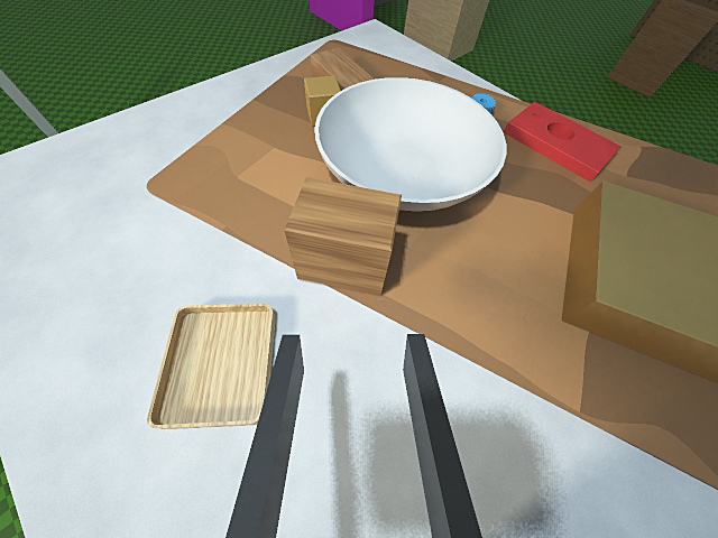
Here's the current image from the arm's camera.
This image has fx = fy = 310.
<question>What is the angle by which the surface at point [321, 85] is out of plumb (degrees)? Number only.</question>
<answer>90</answer>
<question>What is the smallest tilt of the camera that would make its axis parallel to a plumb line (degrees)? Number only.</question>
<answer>30</answer>
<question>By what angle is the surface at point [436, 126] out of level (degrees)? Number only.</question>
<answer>40</answer>
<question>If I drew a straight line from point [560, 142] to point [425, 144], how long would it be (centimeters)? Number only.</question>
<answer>12.7</answer>
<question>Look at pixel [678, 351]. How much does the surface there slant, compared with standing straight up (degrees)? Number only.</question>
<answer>0</answer>
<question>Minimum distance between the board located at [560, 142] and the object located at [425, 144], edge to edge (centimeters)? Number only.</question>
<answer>5.4</answer>
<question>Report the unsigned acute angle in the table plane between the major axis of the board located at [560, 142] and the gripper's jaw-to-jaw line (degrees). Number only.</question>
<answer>46</answer>
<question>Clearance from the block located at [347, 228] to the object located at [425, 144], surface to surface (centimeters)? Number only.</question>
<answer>1.1</answer>
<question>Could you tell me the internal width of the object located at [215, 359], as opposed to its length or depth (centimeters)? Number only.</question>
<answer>5.7</answer>
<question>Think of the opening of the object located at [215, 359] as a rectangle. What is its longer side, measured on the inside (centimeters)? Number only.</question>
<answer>6.6</answer>
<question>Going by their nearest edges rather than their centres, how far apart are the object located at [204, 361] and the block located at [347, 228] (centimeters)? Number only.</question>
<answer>2.8</answer>
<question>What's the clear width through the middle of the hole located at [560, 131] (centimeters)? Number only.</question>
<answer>2.6</answer>
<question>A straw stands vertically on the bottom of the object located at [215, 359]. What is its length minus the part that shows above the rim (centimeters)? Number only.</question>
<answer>0.9</answer>
